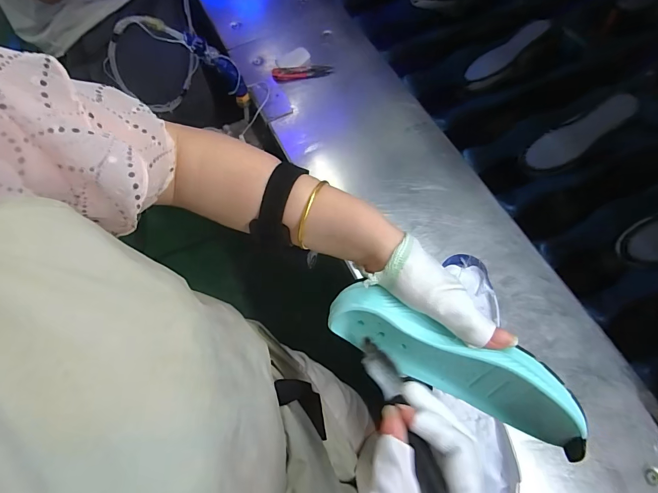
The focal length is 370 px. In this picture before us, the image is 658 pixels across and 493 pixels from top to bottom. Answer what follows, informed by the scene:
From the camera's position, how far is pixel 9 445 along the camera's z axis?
0.439 feet

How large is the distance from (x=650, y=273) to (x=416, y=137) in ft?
1.256

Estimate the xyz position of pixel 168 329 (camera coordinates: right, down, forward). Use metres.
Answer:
(-0.090, 0.046, 0.207)

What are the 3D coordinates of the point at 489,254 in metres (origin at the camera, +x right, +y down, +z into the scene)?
(0.213, 0.010, 0.492)

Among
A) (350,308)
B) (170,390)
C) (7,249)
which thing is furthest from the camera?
(350,308)

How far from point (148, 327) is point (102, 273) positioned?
3.6 cm

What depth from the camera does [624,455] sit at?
39.7 centimetres

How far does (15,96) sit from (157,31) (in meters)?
0.374

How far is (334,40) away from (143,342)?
649 millimetres

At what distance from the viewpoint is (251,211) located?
315 millimetres

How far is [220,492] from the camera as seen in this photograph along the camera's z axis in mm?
214

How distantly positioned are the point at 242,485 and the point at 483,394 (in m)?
0.198

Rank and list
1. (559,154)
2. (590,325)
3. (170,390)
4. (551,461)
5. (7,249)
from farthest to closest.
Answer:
(559,154) → (590,325) → (551,461) → (170,390) → (7,249)

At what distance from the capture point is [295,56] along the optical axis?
0.657 m

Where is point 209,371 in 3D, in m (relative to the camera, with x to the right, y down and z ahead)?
(-0.073, 0.076, 0.226)

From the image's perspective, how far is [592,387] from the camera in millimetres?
422

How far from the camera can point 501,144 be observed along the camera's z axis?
2.061 feet

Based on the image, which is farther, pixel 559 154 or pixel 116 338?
pixel 559 154

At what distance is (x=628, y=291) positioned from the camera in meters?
0.521

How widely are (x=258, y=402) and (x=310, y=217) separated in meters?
0.147

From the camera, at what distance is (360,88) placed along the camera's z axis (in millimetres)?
621

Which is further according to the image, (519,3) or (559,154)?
(519,3)

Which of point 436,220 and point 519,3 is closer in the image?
point 436,220
